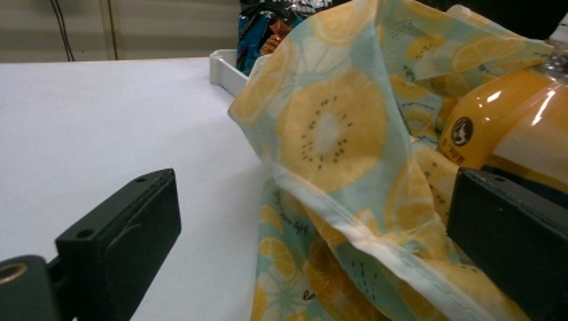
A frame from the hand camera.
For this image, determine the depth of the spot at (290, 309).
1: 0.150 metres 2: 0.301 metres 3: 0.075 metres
1
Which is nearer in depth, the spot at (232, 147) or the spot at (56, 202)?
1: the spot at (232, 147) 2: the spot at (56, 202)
2
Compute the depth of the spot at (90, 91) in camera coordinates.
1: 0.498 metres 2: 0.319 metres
2
